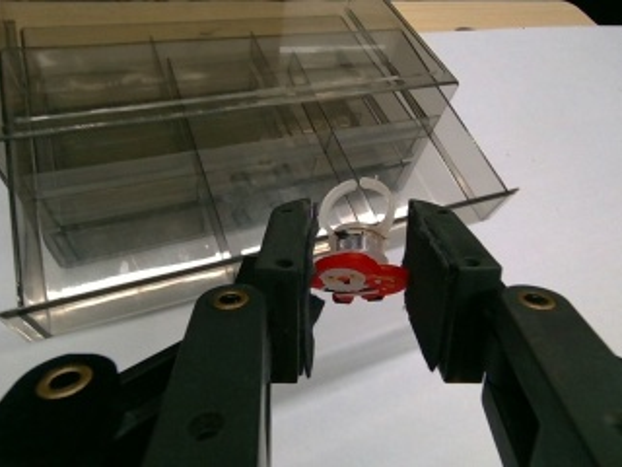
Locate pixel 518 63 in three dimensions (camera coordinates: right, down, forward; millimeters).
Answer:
(233, -192, 461)

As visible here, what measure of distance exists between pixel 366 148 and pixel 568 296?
189 mm

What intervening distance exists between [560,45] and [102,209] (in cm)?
55.2

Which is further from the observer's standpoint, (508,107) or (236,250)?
(508,107)

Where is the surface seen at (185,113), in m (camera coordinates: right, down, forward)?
(-0.057, -0.054, 0.194)

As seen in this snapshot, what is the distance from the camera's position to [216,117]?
0.684ft

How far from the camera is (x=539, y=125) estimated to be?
404 millimetres

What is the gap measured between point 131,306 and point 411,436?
16.1 centimetres

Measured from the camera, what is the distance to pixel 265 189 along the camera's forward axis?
0.243 meters

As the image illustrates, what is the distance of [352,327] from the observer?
0.254 m

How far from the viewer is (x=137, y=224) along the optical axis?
236 millimetres

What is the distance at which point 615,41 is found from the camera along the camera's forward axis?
544 millimetres

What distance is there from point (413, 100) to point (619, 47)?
0.487m

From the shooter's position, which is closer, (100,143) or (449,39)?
(100,143)

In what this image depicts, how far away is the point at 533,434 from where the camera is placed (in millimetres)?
64

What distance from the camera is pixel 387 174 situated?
11.25 inches

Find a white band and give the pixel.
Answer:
(358, 261)

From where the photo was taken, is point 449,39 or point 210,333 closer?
point 210,333
